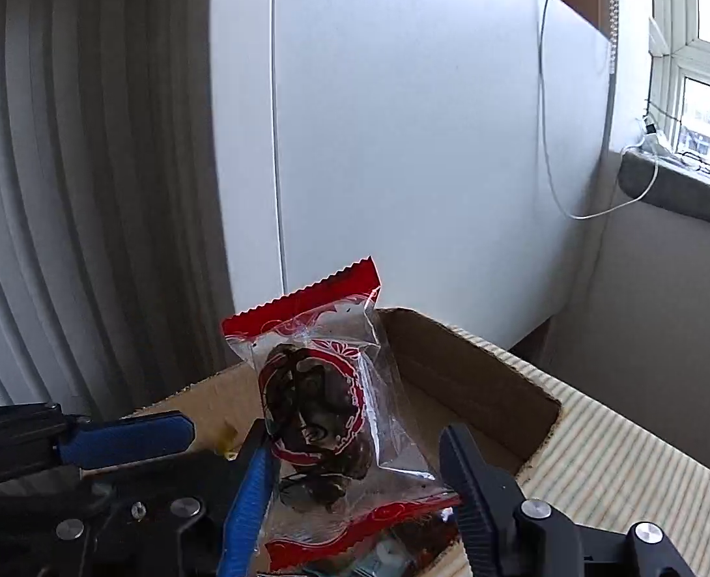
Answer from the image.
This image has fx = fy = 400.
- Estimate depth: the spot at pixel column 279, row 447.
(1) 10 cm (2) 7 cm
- (1)
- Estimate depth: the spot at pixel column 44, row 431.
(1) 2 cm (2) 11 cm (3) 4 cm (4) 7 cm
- (2)
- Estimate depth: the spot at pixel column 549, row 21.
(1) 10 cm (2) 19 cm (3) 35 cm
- (3)
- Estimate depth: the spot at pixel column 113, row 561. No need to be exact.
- 6 cm
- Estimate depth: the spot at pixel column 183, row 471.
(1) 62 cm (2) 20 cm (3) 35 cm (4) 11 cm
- (4)
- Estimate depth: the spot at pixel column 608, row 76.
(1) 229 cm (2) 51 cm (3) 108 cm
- (2)
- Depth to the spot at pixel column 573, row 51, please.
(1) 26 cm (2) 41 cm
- (2)
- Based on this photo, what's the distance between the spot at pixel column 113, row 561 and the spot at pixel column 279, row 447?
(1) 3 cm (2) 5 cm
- (2)
